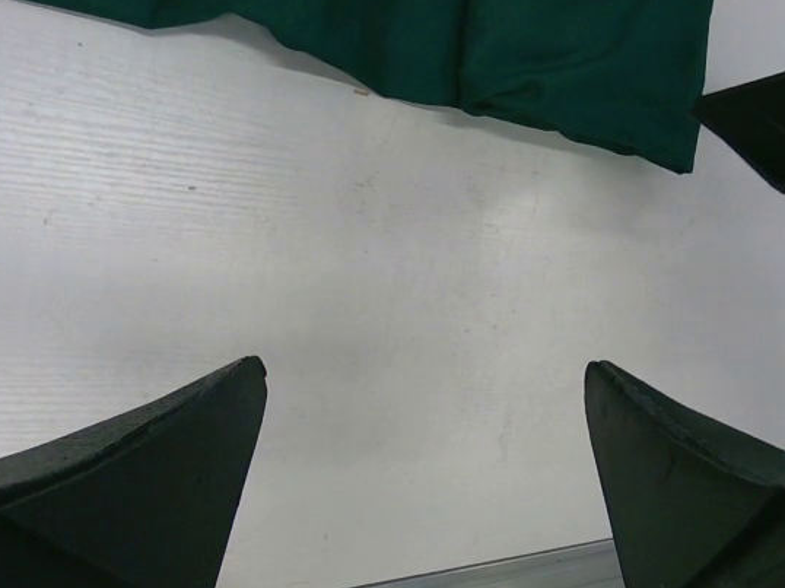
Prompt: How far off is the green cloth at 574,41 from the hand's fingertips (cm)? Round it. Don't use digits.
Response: thirty-two centimetres

